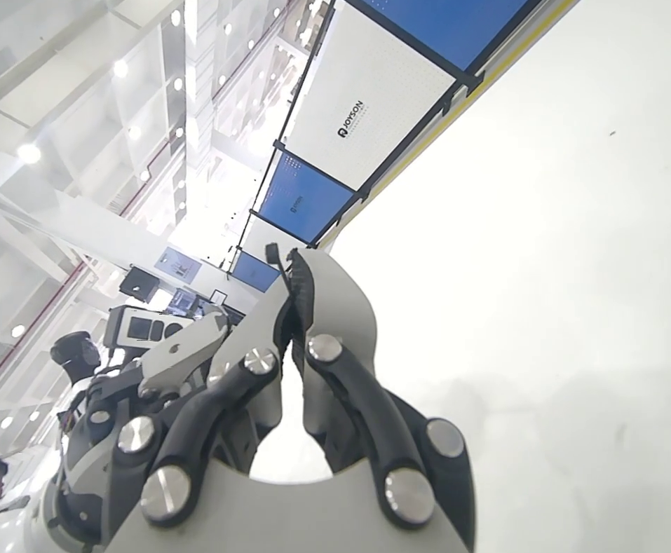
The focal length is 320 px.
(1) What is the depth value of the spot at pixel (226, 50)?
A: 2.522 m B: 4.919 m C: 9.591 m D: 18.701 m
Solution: B
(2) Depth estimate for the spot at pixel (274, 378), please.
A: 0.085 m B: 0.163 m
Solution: A
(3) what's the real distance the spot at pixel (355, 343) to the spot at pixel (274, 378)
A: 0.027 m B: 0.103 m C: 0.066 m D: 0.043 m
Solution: A
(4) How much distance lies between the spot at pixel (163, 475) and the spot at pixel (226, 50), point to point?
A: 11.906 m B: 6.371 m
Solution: B
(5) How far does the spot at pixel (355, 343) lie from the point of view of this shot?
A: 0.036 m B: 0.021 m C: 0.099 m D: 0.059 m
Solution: C
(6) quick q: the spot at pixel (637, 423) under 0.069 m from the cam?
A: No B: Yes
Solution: A
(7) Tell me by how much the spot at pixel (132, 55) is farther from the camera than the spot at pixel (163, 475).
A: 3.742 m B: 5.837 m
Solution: A
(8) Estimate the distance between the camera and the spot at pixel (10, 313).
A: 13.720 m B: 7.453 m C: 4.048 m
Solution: C
